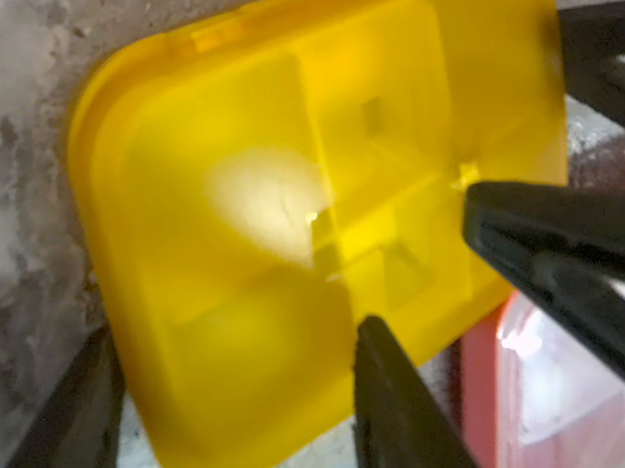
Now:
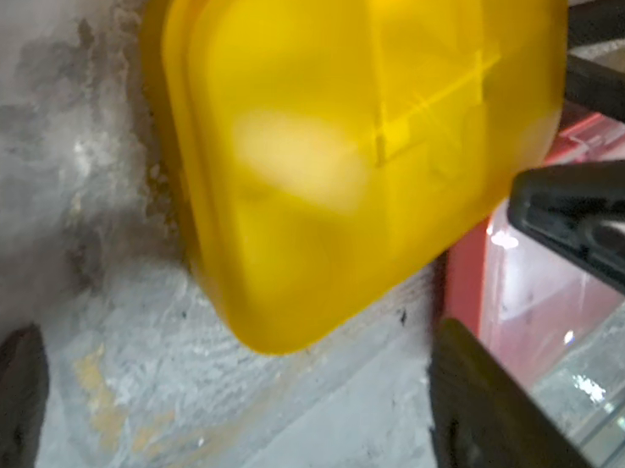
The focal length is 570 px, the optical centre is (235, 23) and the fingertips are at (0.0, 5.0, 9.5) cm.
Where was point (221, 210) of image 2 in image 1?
[138, 328]
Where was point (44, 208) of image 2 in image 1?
out of view
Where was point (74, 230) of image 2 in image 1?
[1, 342]
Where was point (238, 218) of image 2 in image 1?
[159, 338]
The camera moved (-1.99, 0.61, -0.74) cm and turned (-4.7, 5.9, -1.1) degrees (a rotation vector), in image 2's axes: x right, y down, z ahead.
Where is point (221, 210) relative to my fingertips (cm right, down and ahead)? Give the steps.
Match in image 1: (138, 328)
Lens distortion: small
With the camera's turn undone = (138, 328) rotated by (4.7, -5.9, 1.1) degrees = (76, 274)
Parallax in x = 76 − 221 = -145 px
Pixels from centre = 76 − 235 = -159 px
Depth = (focal length × move right − pixels from centre × move ahead) ÷ parallax = (570 × (-1.99) − (-159) × (-0.74)) ÷ (-145) = (-1134.3 − 117.66) ÷ (-145) = -1251.96 ÷ (-145) = 8.6 cm
Right of the camera ≈ -0.2 cm
Down from the camera ≈ 2.6 cm
From the fingertips = (right, down, depth) − fingertips = (-0.2, 2.6, 8.6) − (0.0, 5.0, 9.5) = (-0.2, -2.4, -0.9) cm
Between the fingers? no
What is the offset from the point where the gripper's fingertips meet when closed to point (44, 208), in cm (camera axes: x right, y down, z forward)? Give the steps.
Match in image 1: out of view, so can't triangulate
Depth ≈ 9.2 cm
Right of the camera ≈ -3.1 cm
Down from the camera ≈ 2.8 cm
From the fingertips = (right, down, depth) − fingertips = (-3.1, 2.8, 9.2) − (0.0, 5.0, 9.5) = (-3.1, -2.2, -0.3) cm
Between the fingers? no
